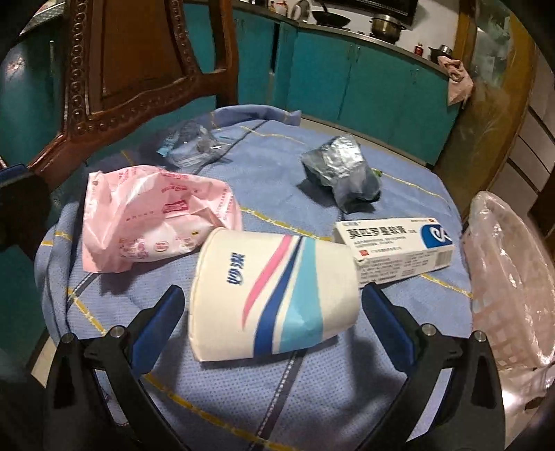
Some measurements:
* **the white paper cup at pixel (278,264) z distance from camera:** 11.1cm
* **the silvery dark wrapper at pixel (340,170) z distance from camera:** 17.9cm
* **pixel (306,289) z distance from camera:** 10.2cm
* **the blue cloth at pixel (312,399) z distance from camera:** 9.2cm
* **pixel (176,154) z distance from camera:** 22.1cm
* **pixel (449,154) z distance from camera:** 105.4cm
